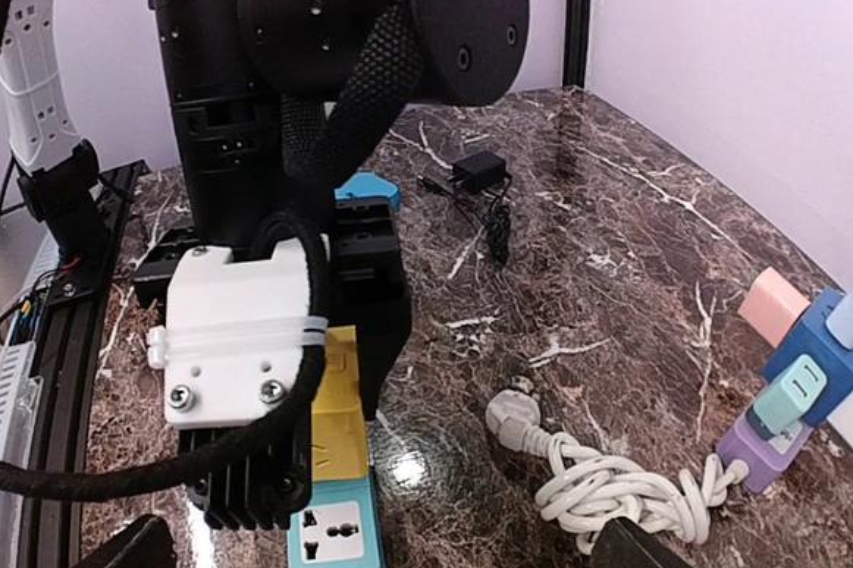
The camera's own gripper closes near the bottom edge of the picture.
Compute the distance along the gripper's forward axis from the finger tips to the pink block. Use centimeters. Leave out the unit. 18.4
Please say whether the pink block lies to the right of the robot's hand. Yes
